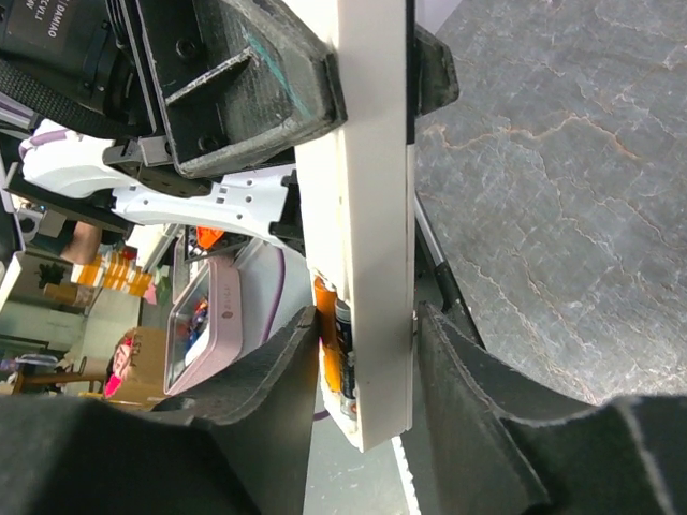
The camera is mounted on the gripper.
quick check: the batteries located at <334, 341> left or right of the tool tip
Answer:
Easy: left.
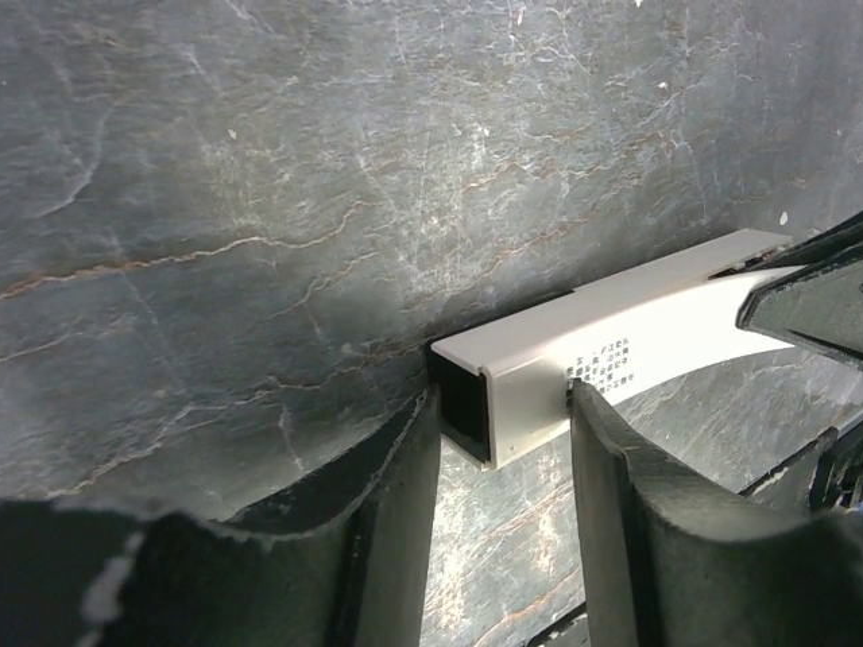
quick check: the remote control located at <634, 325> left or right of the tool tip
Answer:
Easy: right.
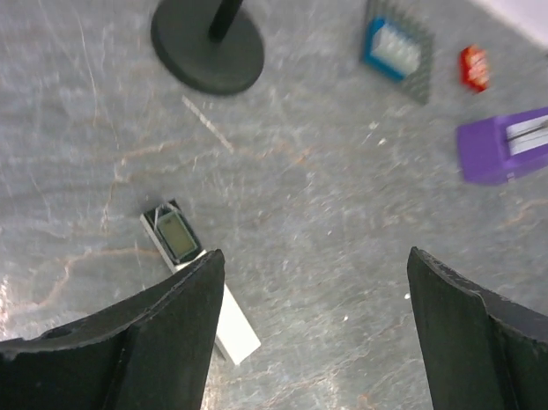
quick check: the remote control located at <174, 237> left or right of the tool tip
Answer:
Easy: left.
